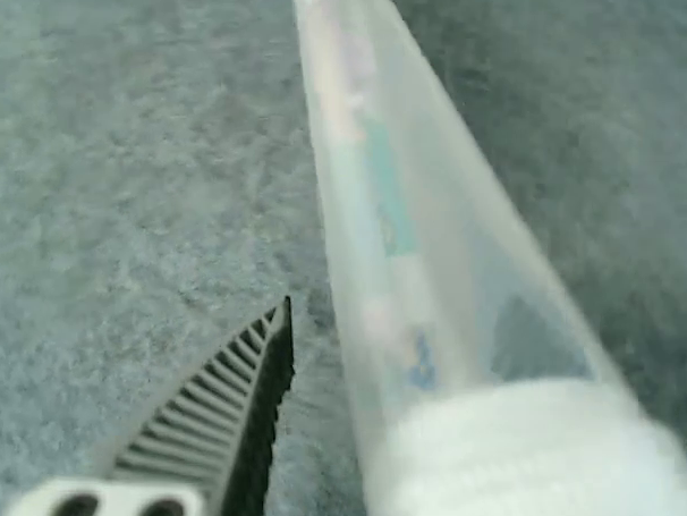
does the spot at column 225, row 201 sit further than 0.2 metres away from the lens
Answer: Yep
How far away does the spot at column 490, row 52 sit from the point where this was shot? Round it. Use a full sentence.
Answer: The spot at column 490, row 52 sits 0.26 metres from the camera.
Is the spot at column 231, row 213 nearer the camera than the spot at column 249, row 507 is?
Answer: Nope
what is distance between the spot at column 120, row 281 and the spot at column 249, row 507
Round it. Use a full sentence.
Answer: A straight line from the spot at column 120, row 281 to the spot at column 249, row 507 would be 0.20 metres long.
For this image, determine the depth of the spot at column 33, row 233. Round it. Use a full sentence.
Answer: Along the camera's viewing axis, the spot at column 33, row 233 is 0.26 metres out.
